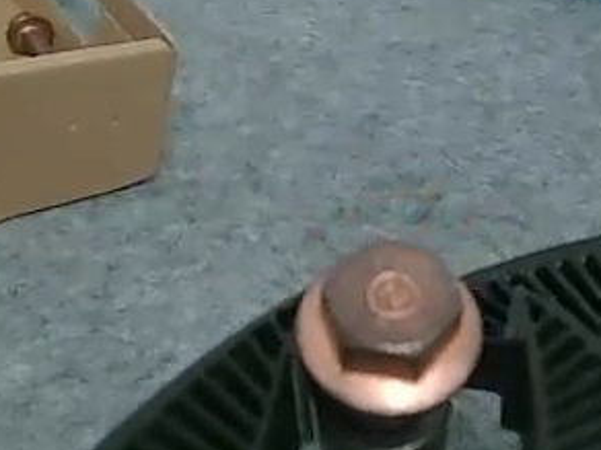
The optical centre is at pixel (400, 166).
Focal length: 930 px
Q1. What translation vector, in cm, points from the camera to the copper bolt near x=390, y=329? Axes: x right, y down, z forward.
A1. -0.1, 1.9, 11.0

